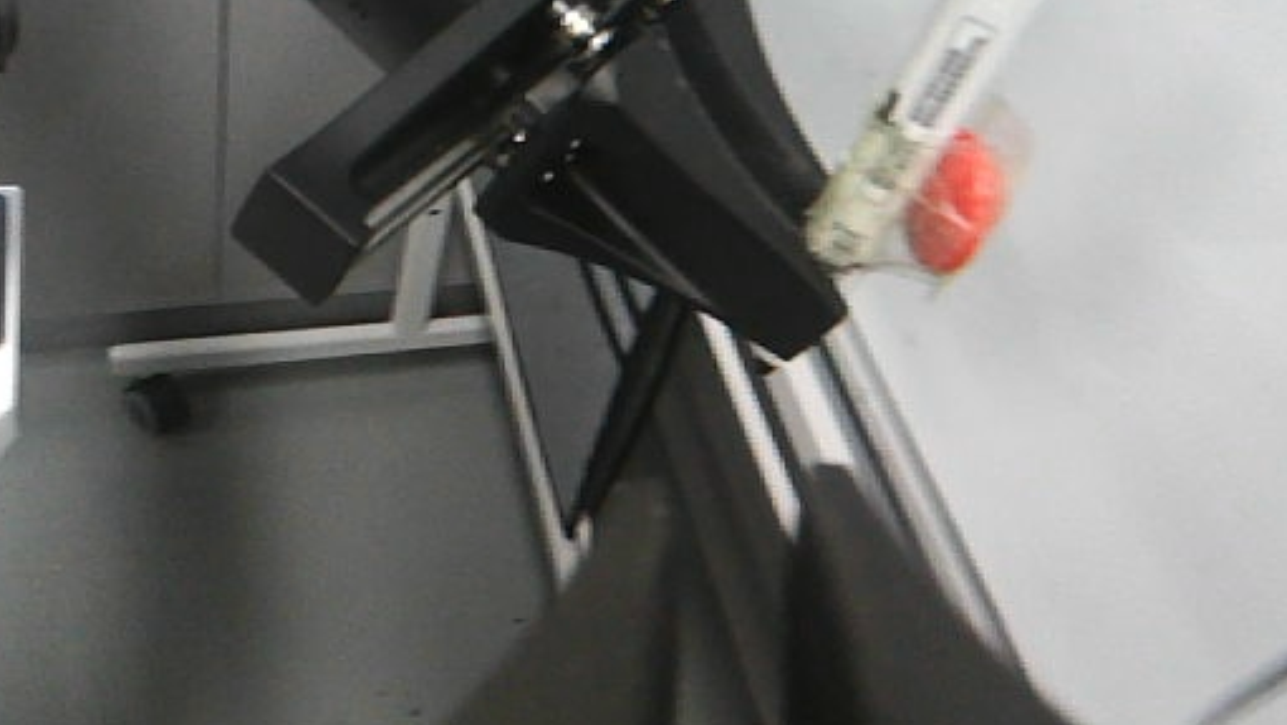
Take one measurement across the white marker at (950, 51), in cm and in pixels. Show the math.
Real size: about 1.3 cm
Edges: (927, 36), (991, 78)
Size in the image = sqrt((991 - 927)^2 + (78 - 36)^2) = 77 px
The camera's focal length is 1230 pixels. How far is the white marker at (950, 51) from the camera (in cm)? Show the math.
Depth = focal length * real size / size in the image = 1230 * 1.3 / 77 = 20.8 cm
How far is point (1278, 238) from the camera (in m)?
0.299
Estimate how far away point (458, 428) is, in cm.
135.8
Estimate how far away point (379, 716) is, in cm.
113.2
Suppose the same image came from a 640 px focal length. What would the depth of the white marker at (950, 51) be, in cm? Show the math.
Depth = focal length * real size / size in the image = 640 * 1.3 / 77 = 10.8 cm
